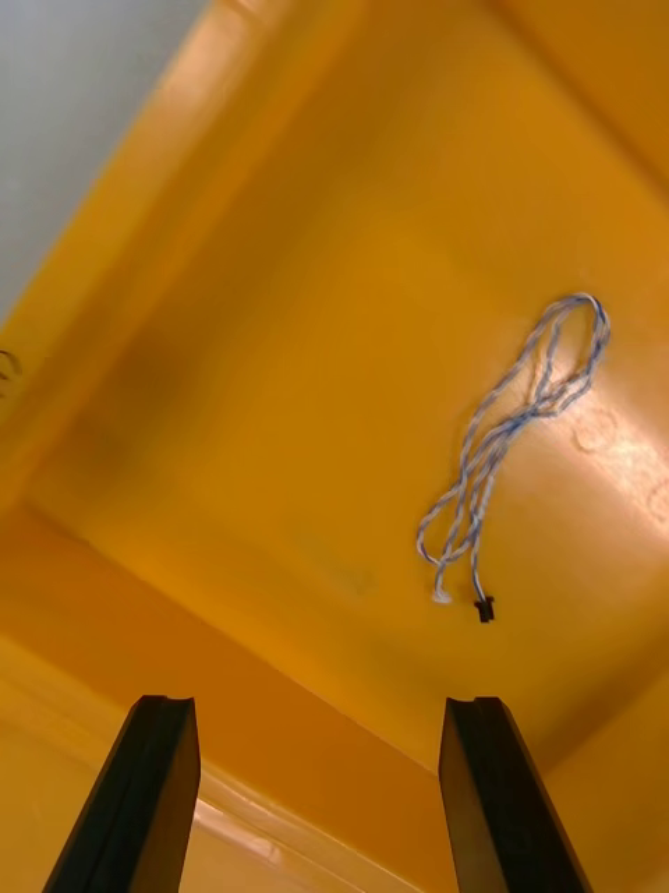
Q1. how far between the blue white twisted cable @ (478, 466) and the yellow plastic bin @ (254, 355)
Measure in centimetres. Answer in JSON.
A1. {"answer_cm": 10.8}

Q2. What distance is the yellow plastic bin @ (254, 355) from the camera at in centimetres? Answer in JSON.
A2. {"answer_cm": 22.6}

